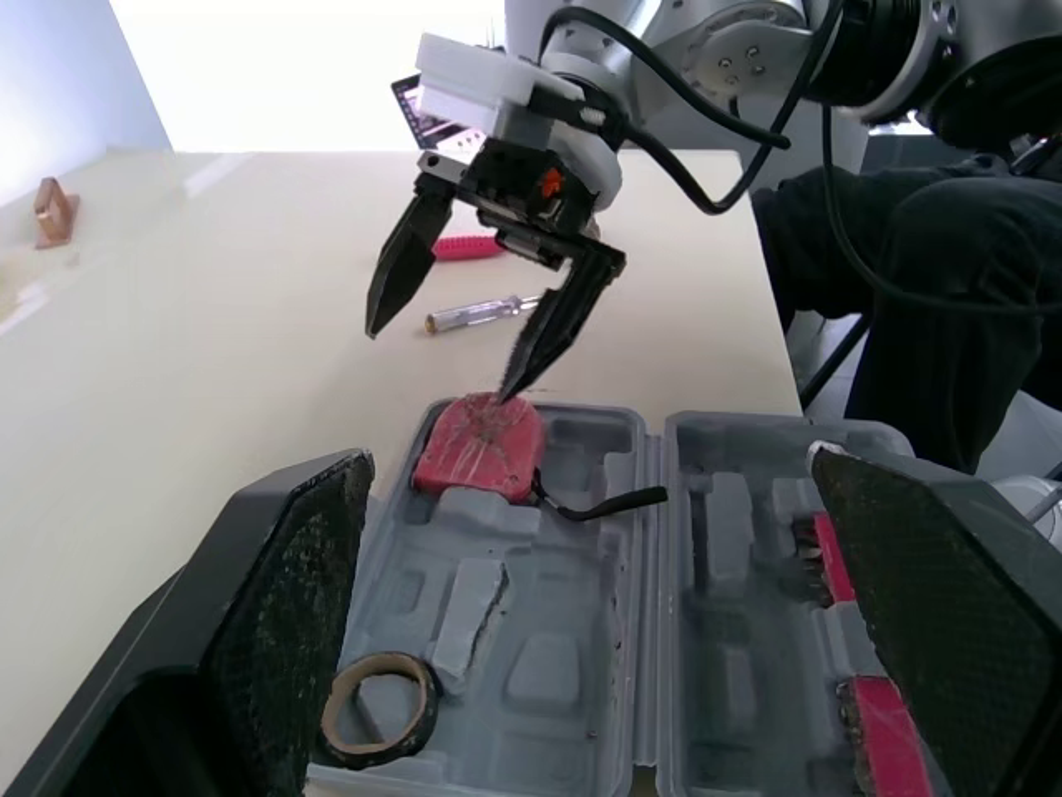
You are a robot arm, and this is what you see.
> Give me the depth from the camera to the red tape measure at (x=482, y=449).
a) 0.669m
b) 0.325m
b
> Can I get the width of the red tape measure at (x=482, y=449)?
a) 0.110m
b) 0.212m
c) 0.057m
c
